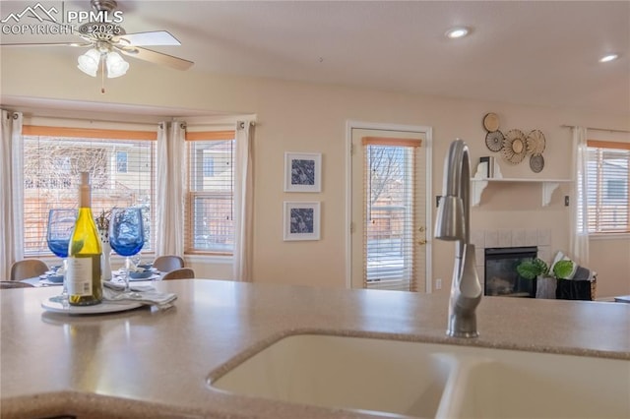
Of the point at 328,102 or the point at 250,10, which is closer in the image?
the point at 250,10

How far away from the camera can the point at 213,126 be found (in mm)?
4301

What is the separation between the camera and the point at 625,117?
570 centimetres

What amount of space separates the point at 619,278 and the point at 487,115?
9.41ft

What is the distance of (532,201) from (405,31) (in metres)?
3.19

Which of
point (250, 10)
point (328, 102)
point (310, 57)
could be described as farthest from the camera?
point (328, 102)

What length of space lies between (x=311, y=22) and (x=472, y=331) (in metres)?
2.47

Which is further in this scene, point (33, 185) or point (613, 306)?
point (33, 185)

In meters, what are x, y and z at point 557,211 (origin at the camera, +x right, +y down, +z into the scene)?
(2.99, 0.03, 5.37)

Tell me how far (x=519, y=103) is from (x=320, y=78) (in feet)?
8.38

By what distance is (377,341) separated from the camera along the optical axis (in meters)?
1.05

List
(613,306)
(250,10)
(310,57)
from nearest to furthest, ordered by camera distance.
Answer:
(613,306) → (250,10) → (310,57)

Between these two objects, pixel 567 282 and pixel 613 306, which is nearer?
pixel 613 306

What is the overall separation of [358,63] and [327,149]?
0.96 metres

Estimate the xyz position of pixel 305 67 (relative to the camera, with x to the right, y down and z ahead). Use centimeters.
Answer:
(-8, -126, 386)

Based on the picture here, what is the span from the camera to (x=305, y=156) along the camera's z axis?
170 inches

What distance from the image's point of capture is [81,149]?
412cm

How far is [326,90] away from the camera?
4.39 metres

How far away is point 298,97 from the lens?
4.30m

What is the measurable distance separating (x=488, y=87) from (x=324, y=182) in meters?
1.95

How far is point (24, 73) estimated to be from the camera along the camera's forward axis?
352 centimetres

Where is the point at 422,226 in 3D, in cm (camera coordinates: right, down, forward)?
(118, 19, 478)

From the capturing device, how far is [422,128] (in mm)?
4746
